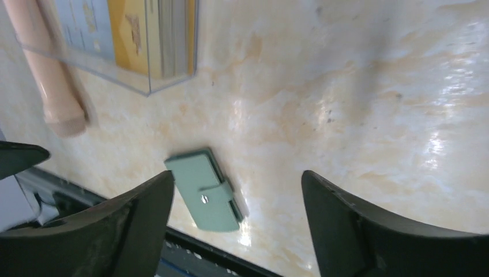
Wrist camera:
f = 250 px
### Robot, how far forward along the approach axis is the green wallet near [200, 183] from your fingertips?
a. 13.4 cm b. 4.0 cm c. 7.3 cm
c. 7.3 cm

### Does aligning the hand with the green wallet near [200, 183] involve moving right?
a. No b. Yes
a. No

